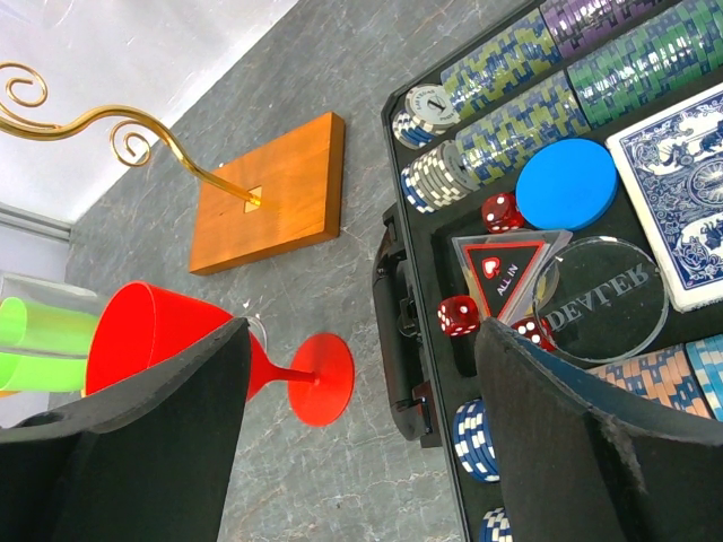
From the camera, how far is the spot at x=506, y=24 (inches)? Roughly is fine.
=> Somewhere near 11in.
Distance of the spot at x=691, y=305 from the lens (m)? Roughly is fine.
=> Maybe 0.20m.
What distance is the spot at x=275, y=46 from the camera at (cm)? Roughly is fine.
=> I'd say 59cm.
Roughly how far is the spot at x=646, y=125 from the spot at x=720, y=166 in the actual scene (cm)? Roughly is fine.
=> I get 4cm.
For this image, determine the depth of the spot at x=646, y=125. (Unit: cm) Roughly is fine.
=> Estimated at 23cm.
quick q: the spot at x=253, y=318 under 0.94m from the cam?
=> Yes
